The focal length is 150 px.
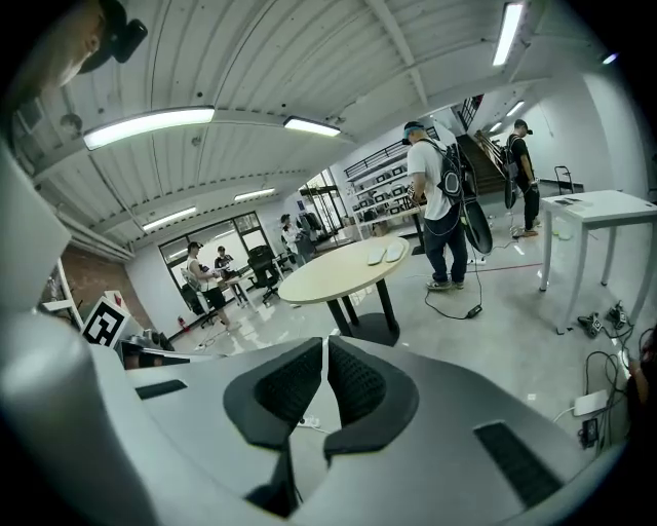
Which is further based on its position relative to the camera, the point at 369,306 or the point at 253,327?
the point at 253,327

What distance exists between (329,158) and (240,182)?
3242mm

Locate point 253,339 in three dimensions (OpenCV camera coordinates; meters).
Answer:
(-1.174, 1.438, 2.568)

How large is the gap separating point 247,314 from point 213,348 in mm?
1215

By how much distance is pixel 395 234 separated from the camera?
4.106 m

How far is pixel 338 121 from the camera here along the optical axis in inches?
98.83

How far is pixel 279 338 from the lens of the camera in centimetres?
232.8

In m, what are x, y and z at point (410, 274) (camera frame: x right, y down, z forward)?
(1.585, 0.239, 2.442)

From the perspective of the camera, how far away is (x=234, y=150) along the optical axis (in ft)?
9.103

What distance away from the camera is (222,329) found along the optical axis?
3.493m

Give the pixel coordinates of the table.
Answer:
(338, 274)

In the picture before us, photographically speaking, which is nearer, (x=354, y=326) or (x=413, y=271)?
(x=354, y=326)

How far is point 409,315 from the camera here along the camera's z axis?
1.642m

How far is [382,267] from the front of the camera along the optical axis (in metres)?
0.907

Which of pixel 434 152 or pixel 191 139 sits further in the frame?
pixel 191 139

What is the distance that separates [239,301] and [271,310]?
1.655m

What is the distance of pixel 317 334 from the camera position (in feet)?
6.781

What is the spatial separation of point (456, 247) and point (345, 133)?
4.375 m
